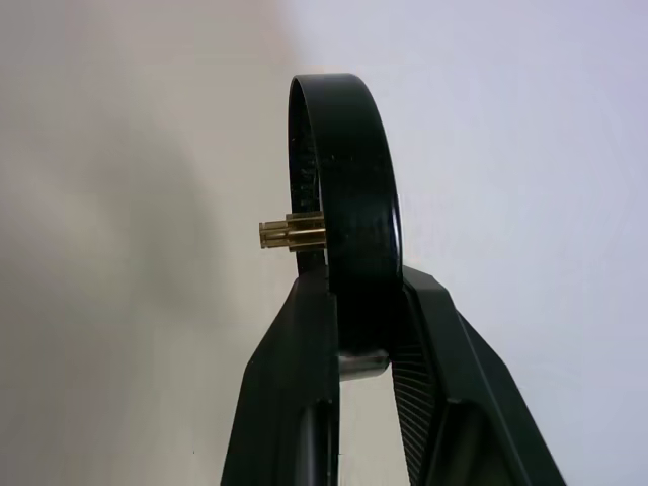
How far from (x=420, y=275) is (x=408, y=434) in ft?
0.096

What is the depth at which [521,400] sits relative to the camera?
0.061 m

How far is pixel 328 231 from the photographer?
0.072 metres

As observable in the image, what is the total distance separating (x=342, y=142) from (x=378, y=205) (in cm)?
1.4

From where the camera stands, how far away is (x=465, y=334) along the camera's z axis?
0.064 m

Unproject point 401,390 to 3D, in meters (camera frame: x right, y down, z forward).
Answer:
(0.015, 0.027, 0.074)

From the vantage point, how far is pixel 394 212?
0.073m

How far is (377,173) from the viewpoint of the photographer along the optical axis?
7.3cm

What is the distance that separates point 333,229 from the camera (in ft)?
0.234

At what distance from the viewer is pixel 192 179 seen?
18.4 cm

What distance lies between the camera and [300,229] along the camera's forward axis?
0.293 ft

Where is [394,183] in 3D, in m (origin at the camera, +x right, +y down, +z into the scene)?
(0.013, -0.011, 0.074)

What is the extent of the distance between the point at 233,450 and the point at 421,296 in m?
0.039

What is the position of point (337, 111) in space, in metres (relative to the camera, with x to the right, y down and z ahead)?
(0.003, -0.026, 0.078)

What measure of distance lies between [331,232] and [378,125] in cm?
2.4

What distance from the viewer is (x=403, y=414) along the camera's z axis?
75 millimetres
